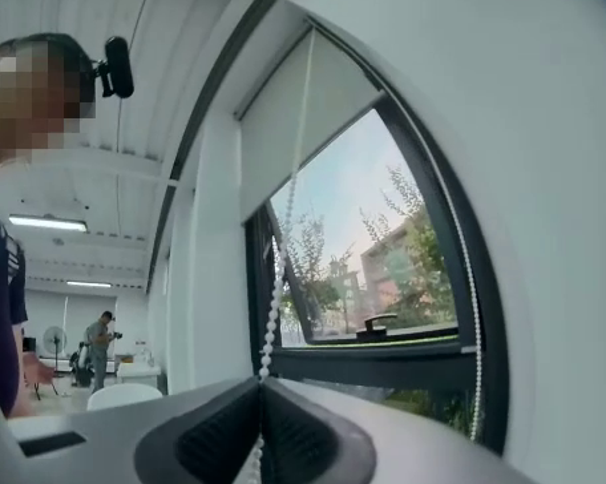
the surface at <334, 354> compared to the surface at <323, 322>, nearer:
The surface at <334, 354>
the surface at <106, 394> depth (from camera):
93 cm
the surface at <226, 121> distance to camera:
118 cm
